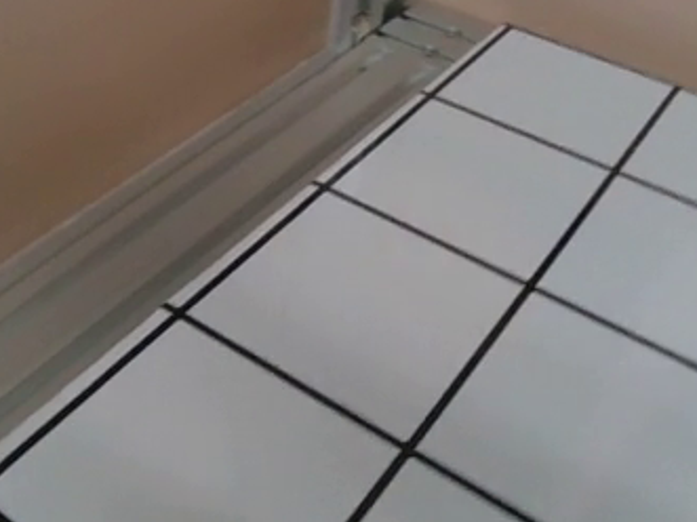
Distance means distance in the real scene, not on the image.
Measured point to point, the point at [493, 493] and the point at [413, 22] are 34.0 centimetres apart.
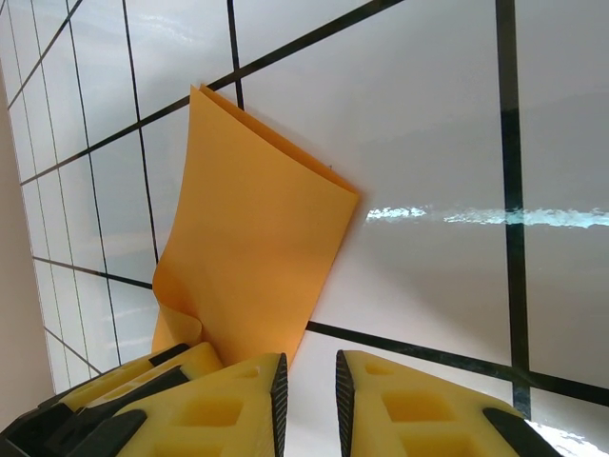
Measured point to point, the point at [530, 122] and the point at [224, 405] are 8.8 centimetres apart.
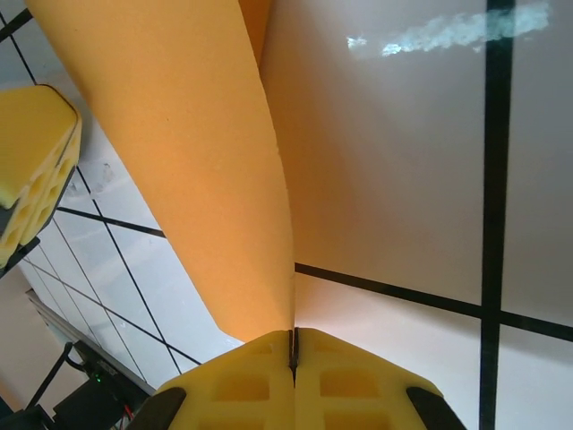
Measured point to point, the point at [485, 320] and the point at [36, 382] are 82.3 centimetres apart.
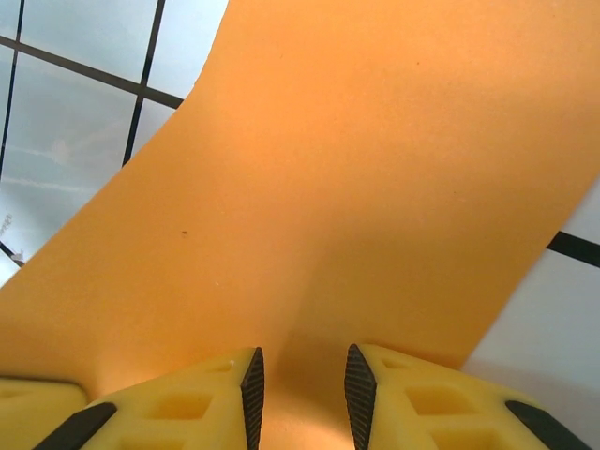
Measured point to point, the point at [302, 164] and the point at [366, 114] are 2.1 centimetres apart.
